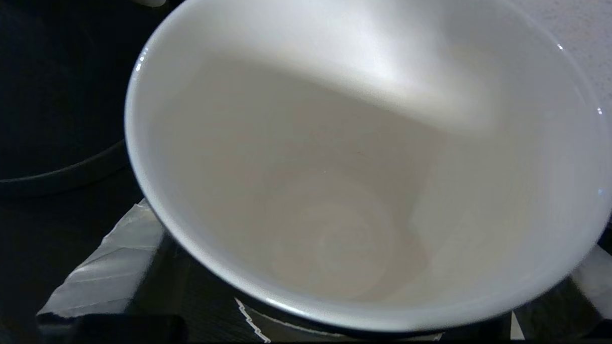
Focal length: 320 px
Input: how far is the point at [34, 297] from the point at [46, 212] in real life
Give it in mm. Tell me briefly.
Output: 37 mm
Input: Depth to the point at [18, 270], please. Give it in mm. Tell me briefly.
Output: Roughly 140 mm.
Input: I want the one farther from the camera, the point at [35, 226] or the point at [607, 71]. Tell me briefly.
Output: The point at [607, 71] is the more distant one.
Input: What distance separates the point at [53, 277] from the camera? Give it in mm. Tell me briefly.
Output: It's about 139 mm away.
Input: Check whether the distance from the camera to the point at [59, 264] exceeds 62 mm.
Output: Yes
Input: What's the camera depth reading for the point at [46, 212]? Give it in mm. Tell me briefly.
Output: The depth is 151 mm.
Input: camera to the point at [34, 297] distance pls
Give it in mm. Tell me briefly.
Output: About 136 mm.
